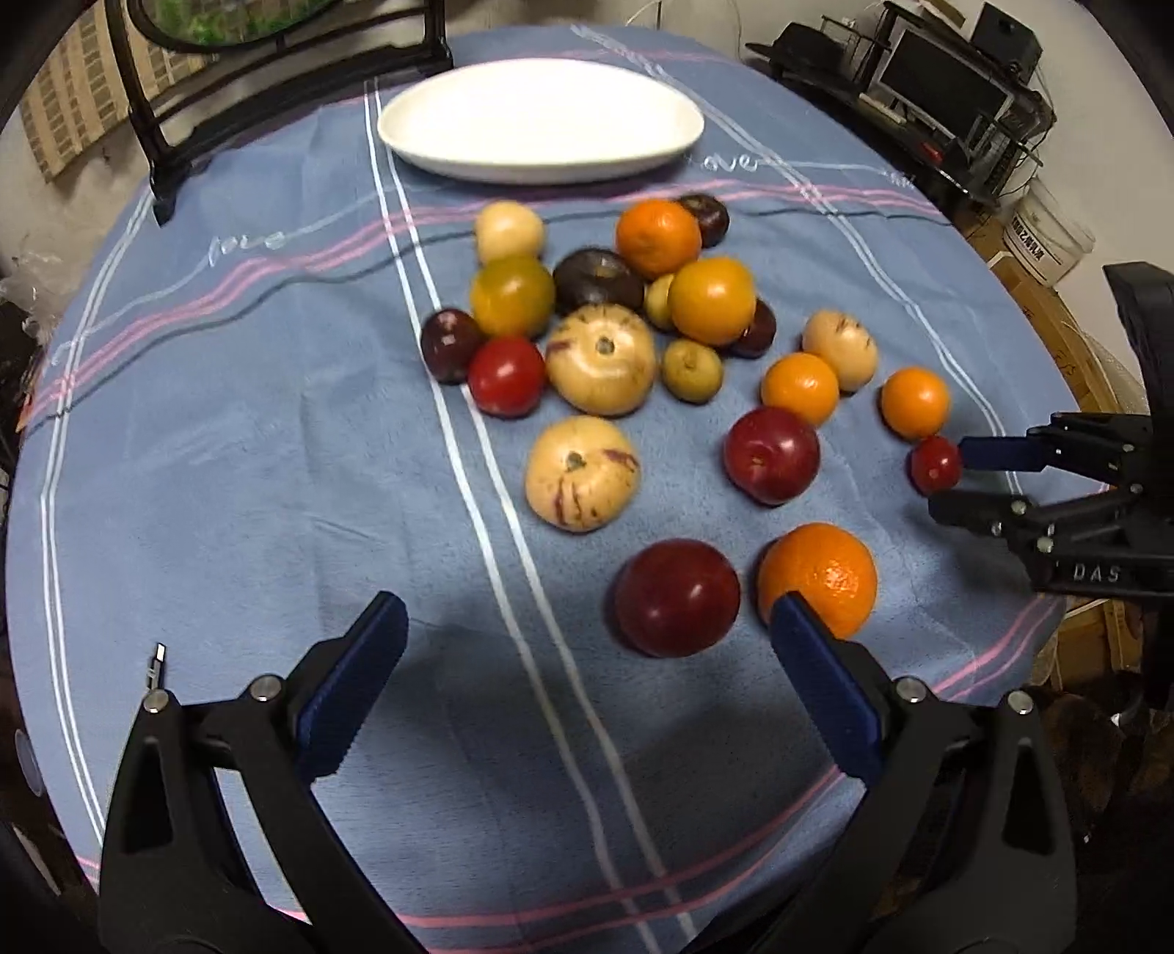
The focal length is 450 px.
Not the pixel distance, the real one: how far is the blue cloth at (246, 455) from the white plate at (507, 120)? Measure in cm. It comes to 32.0 cm.
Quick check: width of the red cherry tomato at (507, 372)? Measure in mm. Just about 31 mm.
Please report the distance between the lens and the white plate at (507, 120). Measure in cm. 28.9 cm or so.
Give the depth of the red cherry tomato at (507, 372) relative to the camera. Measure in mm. Its depth is about 169 mm.
